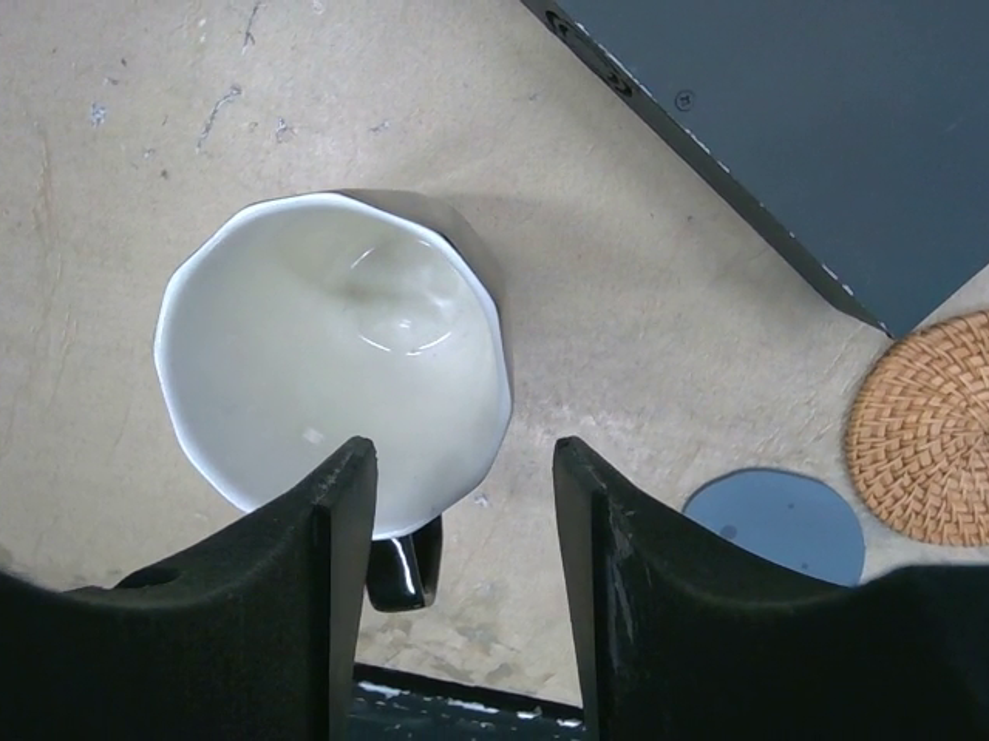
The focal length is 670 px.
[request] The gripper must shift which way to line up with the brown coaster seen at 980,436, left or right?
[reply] right
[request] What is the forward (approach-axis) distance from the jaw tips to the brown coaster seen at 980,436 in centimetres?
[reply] roughly 6.0 centimeters
